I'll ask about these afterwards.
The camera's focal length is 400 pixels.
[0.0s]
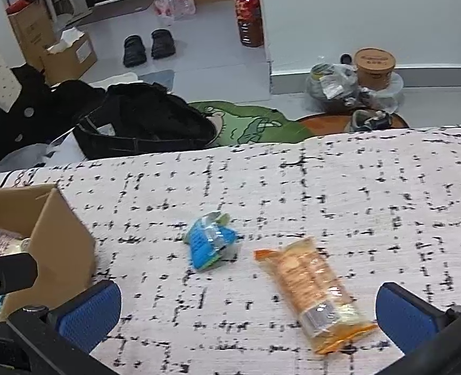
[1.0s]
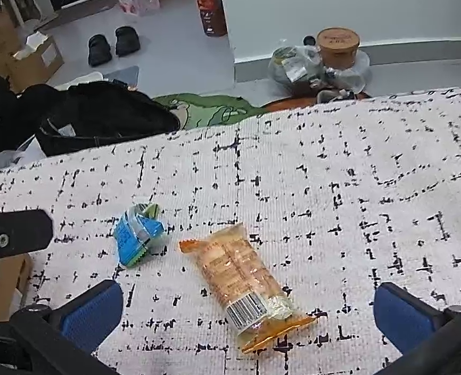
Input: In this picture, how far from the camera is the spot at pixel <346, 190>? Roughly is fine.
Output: 31 cm
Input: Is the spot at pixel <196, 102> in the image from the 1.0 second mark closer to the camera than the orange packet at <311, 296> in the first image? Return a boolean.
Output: false
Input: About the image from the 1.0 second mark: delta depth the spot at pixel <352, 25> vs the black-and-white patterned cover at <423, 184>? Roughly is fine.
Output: 96 cm
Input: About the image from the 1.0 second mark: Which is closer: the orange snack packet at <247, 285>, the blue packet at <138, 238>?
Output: the orange snack packet
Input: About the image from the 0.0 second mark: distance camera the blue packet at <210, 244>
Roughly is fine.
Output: 33 cm
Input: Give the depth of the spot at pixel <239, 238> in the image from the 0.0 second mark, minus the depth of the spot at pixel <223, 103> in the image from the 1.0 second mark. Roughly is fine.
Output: -93 cm
